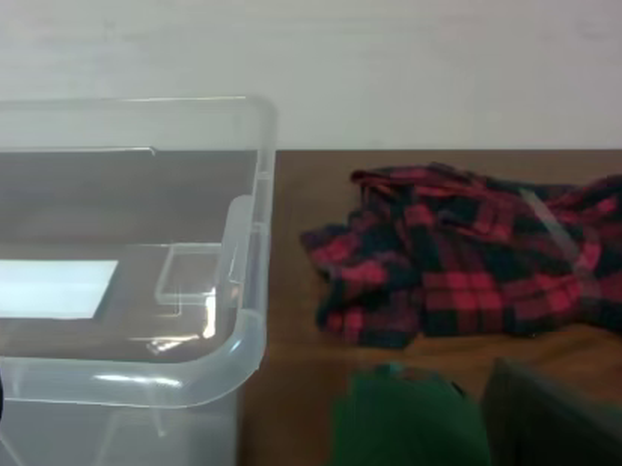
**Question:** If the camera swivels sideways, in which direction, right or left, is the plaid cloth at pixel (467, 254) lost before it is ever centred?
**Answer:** Left.

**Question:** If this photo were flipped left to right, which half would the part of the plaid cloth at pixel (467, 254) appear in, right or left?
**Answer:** Left.

